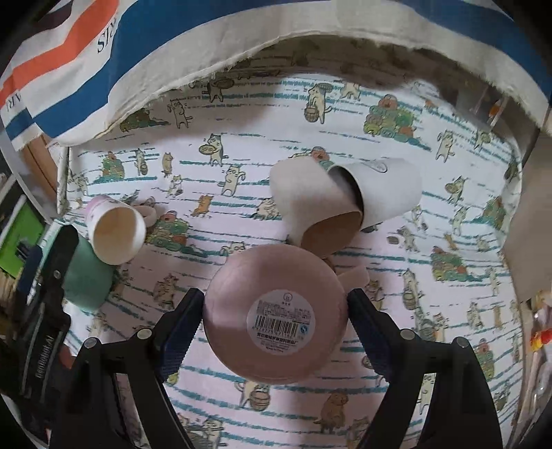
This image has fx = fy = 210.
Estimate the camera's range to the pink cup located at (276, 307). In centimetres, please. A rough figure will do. About 10 cm.
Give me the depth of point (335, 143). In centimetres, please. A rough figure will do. About 26 cm.
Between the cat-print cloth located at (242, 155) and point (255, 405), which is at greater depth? The cat-print cloth located at (242, 155).
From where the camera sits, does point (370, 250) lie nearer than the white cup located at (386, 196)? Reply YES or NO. NO.
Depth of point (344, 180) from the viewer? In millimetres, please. About 224 mm.
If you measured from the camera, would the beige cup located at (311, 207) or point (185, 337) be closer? Point (185, 337).
